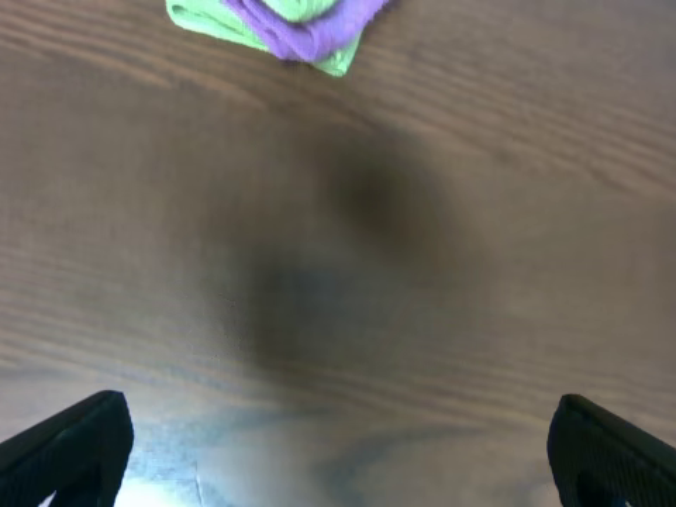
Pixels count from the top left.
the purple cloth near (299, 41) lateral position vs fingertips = Left: 2.1 centimeters.
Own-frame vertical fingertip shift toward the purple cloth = Up.
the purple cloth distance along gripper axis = 22.5 centimeters.
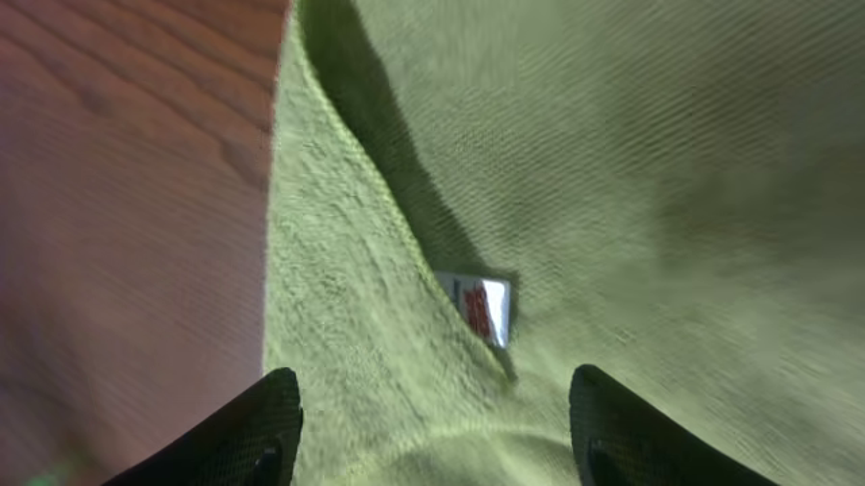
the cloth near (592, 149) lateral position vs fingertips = Right: 4.6 centimeters.
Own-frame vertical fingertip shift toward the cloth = Up.
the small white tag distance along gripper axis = 5.2 centimeters.
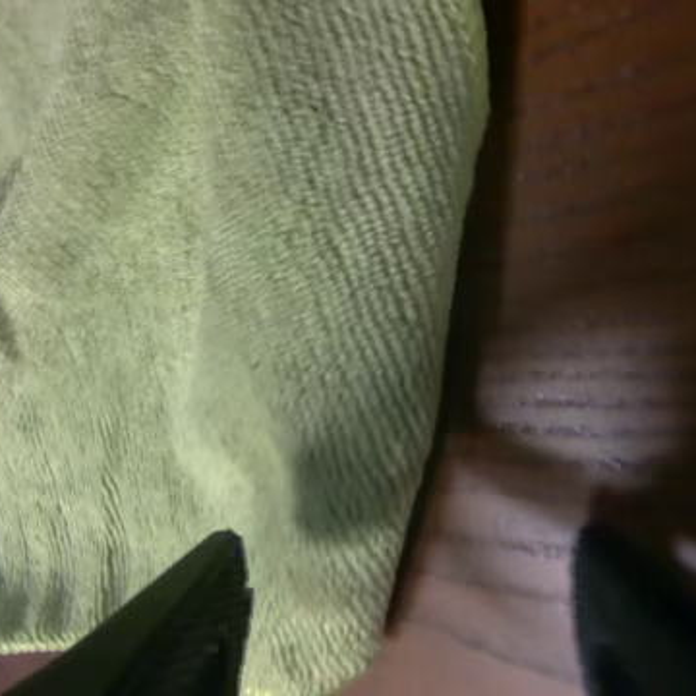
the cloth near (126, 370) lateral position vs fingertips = Left: 6.4 centimeters.
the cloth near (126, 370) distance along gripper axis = 5.9 centimeters.
